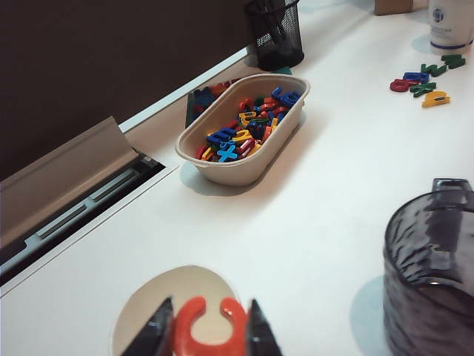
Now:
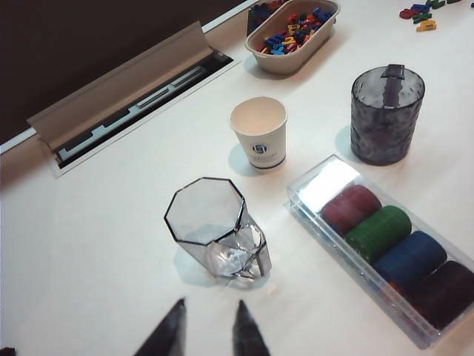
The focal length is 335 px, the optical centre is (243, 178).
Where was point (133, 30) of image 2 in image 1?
[7, 139]
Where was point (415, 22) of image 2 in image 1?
[416, 95]
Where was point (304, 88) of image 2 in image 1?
[274, 208]
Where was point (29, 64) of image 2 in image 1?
out of view
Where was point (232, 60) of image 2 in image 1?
[163, 167]
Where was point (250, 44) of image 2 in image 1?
[184, 146]
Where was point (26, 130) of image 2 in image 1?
out of view
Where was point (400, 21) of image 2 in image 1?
[394, 96]
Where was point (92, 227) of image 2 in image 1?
out of view
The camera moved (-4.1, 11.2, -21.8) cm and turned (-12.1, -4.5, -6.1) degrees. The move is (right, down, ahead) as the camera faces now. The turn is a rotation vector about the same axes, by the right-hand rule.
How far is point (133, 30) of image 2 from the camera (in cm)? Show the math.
In image 1: (7, 139)
Lens distortion: small
Without the rotation = (7, 139) rotated by (12.1, 4.5, 6.1) degrees = (42, 44)
Shift in x = 42 - 133 = -91 px
Pixels from centre = 42 - 243 = -201 px
Depth = (focal length · move right - pixels from centre · move ahead) / shift = (335 · (-4.1) - (-201) · (-21.8)) / (-91) = (-1373.5 - 4381.8) / (-91) = -5755.3 / (-91) = 63.2 cm
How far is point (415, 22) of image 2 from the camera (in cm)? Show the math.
In image 1: (416, 95)
Lens distortion: small
Without the rotation = (416, 95) rotated by (12.1, 4.5, 6.1) degrees = (479, 32)
Shift in x = 479 - 415 = 64 px
Pixels from centre = 479 - 243 = 236 px
Depth = (focal length · move right - pixels from centre · move ahead) / shift = (335 · (-4.1) - 236 · (-21.8)) / 64 = (-1373.5 - (-5144.8)) / 64 = 3771.3 / 64 = 58.9 cm
